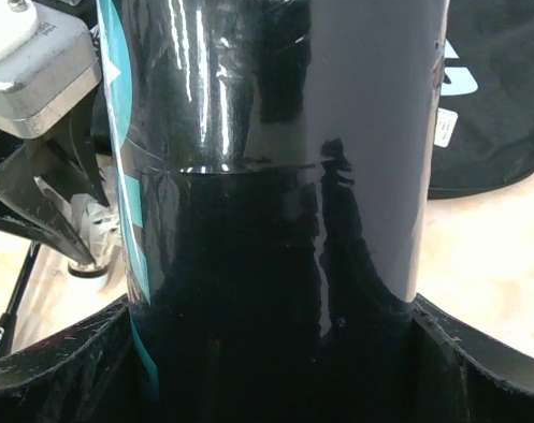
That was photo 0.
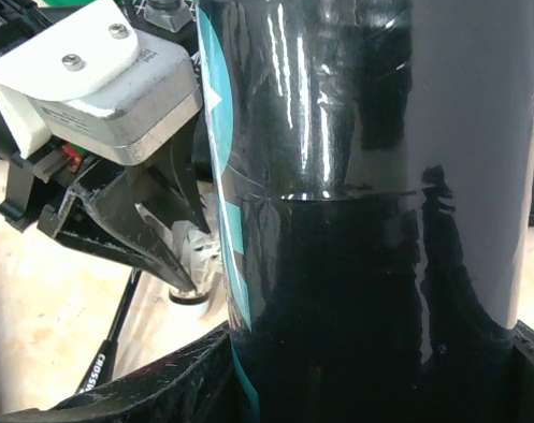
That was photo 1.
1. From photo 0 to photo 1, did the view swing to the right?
no
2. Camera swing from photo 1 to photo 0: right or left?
right
